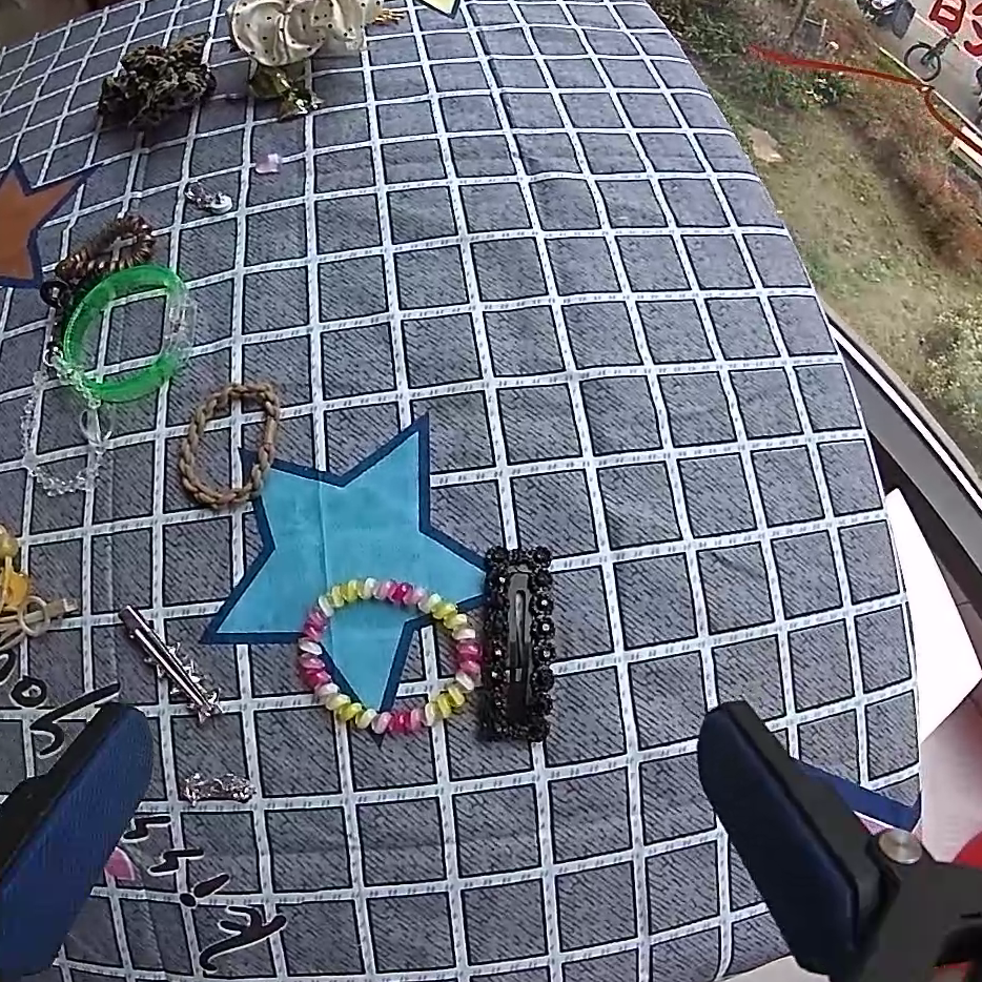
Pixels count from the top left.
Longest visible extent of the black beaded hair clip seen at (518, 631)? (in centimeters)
My estimate is 7.9 centimeters.
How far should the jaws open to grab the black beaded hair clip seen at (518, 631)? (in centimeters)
I'd say 2.8 centimeters.
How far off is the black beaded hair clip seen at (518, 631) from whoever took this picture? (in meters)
Maybe 0.262 meters.
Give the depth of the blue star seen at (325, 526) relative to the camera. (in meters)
The blue star seen at (325, 526) sits about 0.281 meters away.
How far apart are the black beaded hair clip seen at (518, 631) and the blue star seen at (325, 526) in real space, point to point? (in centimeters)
roughly 9.5 centimeters
